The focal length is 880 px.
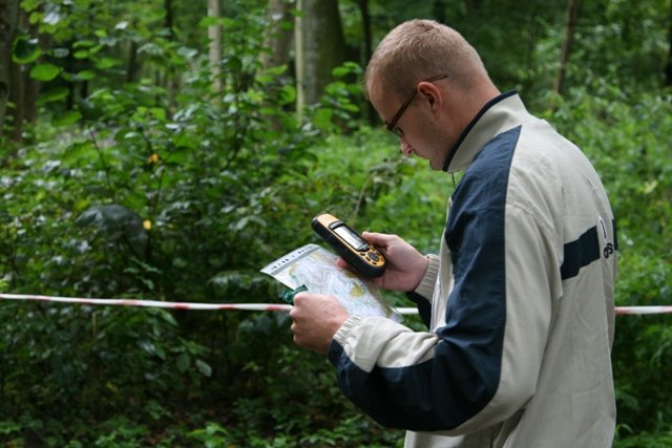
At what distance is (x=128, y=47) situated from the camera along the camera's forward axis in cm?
3347

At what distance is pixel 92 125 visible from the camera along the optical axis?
5.83m

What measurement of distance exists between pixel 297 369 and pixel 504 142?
440cm

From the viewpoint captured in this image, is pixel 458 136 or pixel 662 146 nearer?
pixel 458 136

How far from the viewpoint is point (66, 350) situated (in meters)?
5.34

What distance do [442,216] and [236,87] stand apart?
317cm

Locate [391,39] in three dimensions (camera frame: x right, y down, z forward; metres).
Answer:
(0.12, -0.41, 1.96)

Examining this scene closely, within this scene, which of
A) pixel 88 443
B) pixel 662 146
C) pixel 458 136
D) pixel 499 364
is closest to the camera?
pixel 499 364

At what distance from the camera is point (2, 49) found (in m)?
4.93

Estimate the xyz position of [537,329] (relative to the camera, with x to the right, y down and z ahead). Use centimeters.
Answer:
(39, 20, 169)

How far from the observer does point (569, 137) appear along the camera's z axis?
1002 cm

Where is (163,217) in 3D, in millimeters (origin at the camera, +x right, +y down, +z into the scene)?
(-1179, -43, 5984)

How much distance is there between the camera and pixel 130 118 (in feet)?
19.6

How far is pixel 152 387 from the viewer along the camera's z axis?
229 inches

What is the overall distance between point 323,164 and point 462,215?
907 centimetres

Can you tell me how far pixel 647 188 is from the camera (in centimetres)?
885

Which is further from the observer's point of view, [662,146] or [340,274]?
[662,146]

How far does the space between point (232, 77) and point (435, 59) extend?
182 inches

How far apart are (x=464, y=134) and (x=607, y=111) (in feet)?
32.2

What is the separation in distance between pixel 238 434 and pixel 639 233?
4602 mm

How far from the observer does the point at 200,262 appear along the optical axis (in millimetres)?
6133

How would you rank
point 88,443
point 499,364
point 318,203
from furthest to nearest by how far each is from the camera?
1. point 318,203
2. point 88,443
3. point 499,364

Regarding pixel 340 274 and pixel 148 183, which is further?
pixel 148 183
